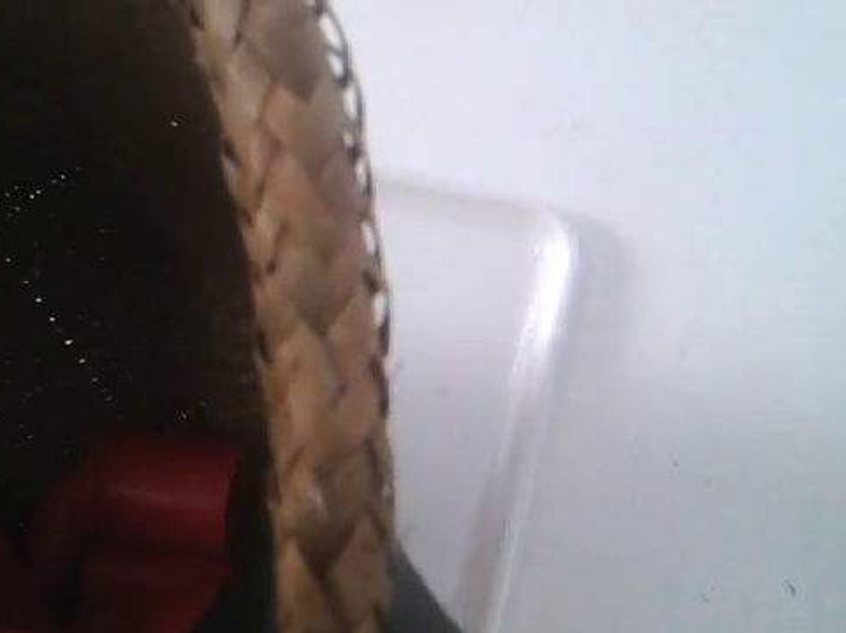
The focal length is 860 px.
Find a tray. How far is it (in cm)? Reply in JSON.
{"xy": [526, 352], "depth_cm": 39.2}
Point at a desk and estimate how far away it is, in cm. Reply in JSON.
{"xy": [737, 264], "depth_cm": 40.2}
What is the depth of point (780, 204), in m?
0.413
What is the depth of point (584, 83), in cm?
44.7
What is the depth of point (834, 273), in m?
0.398
